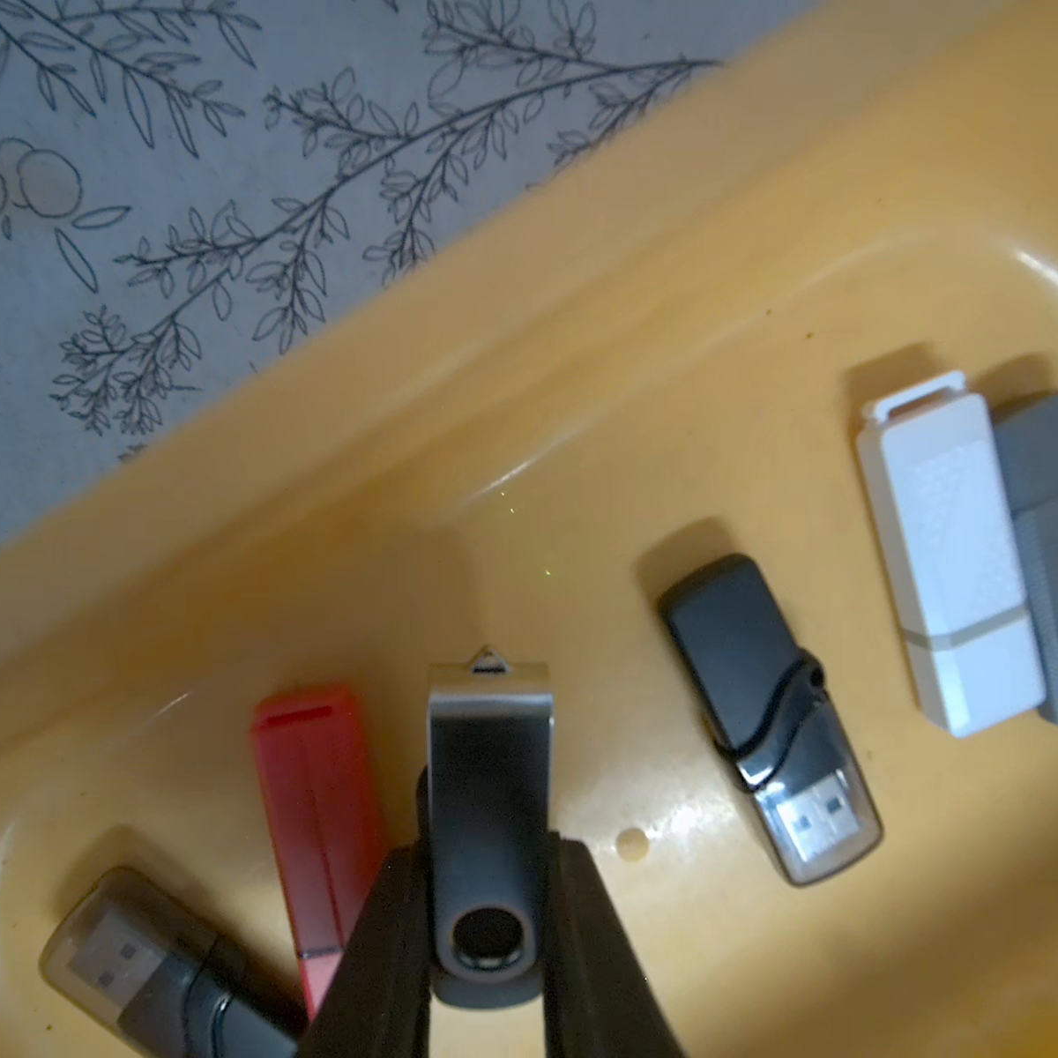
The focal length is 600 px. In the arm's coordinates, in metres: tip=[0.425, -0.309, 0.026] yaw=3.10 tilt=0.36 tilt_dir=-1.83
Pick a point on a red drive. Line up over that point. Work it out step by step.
Red drive: pixel (310, 740)
Spot straight below the gripper: (474, 868)
Gap right in the image ≈ -0.025 m
Gap up in the image ≈ 0.021 m
Image right, in the arm's axes = (cos(yaw), sin(yaw)) = (cos(3.10), sin(3.10)) = (-0.999, 0.042)
Image up, in the arm's axes = (-sin(yaw), cos(yaw)) = (-0.042, -0.999)
Move = gap right · image right + gap up · image up = -0.025 · (-0.999, 0.042) + 0.021 · (-0.042, -0.999) = (0.024, -0.022) m
New position = tip + move = (0.425, -0.309) + (0.024, -0.022) = (0.449, -0.331) m
Length of the move = √(0.024² + (-0.022)²) = 0.033 m
Lined up before moving (within 0.02 m)? 0.033 ≥ 0.02, so no
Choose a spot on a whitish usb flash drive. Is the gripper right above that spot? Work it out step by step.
Whitish usb flash drive: pixel (927, 438)
Spot straight below the gripper: (474, 868)
Gap right in the image ≈ 0.072 m
Gap up in the image ≈ 0.064 m
Image right, in the arm's axes = (cos(yaw), sin(yaw)) = (cos(3.10), sin(3.10)) = (-0.999, 0.042)
Image up, in the arm's axes = (-sin(yaw), cos(yaw)) = (-0.042, -0.999)
Move = gap right · image right + gap up · image up = 0.072 · (-0.999, 0.042) + 0.064 · (-0.042, -0.999) = (-0.075, -0.061) m
New position = tip + move = (0.425, -0.309) + (-0.075, -0.061) = (0.350, -0.370) m
Length of the move = √((-0.075)² + (-0.061)²) = 0.097 m
Lined up (within 0.02 m)? 0.097 ≥ 0.02, so no
